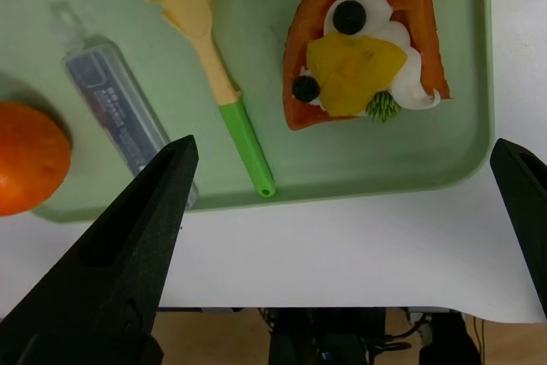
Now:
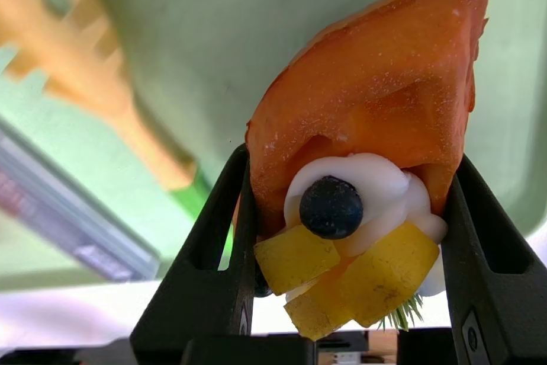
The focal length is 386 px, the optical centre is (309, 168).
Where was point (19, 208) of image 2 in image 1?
[113, 120]
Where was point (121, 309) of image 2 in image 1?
hidden
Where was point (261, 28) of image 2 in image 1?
out of view
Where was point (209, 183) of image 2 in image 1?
[248, 111]
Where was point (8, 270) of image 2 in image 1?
[77, 205]
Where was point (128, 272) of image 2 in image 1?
hidden
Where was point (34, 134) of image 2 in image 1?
[137, 65]
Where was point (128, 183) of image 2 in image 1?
[190, 111]
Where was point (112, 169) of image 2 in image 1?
[182, 97]
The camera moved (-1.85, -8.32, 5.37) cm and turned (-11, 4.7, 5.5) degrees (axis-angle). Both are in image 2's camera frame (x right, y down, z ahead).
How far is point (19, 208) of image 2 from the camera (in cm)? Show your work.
Same point in image 1: (113, 120)
Lens distortion: small
With the camera's turn undone = (113, 120) rotated by (11, -4.7, -5.5) degrees = (54, 60)
Disparity in y = 60 - 208 = -148 px
Pixels from centre = 60 - 168 = -108 px
Depth = (focal length * move down - pixels from centre * move ahead) / disparity = (386 * (-8.32) - (-108) * 5.37) / (-148) = (-3211.52 - (-579.96)) / (-148) = -2631.56 / (-148) = 17.8 cm
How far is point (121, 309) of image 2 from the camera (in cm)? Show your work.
Same point in image 1: hidden, so can't triangulate
Estimated depth ~ 32.3 cm
